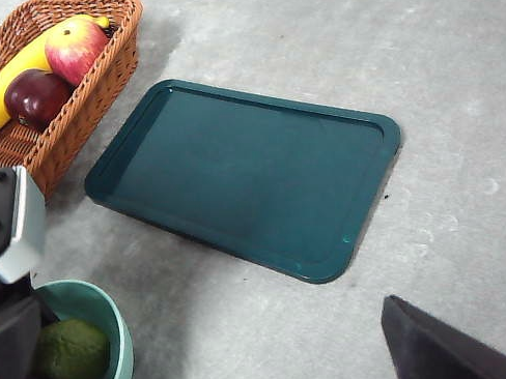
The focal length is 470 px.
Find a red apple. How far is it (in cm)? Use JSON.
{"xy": [76, 42], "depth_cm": 48.3}
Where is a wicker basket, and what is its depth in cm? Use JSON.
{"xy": [47, 153], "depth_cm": 42.3}
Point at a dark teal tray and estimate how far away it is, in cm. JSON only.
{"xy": [268, 179], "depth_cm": 40.4}
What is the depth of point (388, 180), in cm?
37.4
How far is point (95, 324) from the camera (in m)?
0.34
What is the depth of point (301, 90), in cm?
45.5
